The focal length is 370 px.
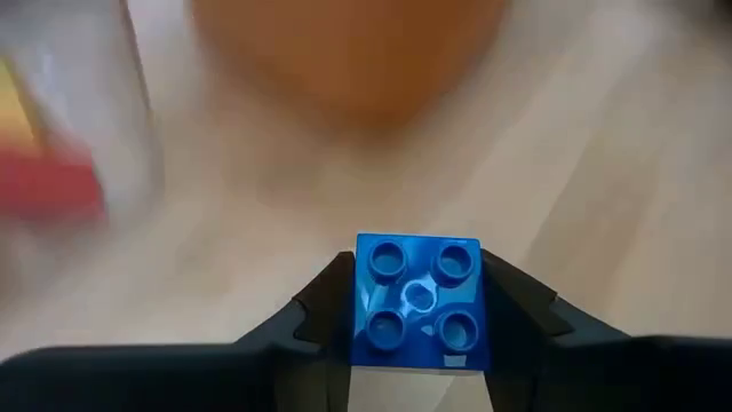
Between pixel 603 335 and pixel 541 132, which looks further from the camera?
pixel 541 132

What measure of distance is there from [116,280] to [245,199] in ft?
0.187

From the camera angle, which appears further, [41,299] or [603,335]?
[41,299]

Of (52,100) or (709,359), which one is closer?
(709,359)

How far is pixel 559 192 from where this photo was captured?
0.210 m

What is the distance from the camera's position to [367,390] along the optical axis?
0.456 ft

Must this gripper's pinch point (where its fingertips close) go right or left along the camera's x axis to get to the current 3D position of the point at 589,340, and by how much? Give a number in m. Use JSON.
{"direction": "right", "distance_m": 0.025}

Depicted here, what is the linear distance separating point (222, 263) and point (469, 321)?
4.14 inches

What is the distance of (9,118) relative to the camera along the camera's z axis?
14.3 centimetres

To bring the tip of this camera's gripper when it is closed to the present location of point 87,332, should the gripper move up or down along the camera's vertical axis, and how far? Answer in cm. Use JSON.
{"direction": "down", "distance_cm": 2.3}

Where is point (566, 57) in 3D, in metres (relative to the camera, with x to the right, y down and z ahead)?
(0.148, -0.114, 0.275)

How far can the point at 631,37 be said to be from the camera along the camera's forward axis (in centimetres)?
31.1

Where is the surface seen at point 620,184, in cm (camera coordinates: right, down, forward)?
(15.4, -1.5, 22.5)

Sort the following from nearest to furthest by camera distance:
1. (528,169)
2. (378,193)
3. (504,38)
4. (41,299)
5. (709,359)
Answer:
(709,359) < (41,299) < (378,193) < (528,169) < (504,38)

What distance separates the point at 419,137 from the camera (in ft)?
0.671

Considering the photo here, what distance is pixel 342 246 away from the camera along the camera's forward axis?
0.538ft

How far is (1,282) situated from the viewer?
128mm

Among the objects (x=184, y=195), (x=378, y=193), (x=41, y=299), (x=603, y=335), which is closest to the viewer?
(x=603, y=335)

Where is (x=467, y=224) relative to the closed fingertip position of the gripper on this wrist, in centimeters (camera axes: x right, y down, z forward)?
(3.9, -1.2, 7.5)

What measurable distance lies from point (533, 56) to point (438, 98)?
0.099 metres

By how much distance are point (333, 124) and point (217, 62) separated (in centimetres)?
7.1

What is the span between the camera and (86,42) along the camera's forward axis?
0.184m

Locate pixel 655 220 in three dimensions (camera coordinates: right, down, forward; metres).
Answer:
(0.170, 0.006, 0.218)

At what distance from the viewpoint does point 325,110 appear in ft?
0.648

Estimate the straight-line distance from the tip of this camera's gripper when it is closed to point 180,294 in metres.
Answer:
0.088

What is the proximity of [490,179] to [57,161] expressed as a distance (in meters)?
0.196
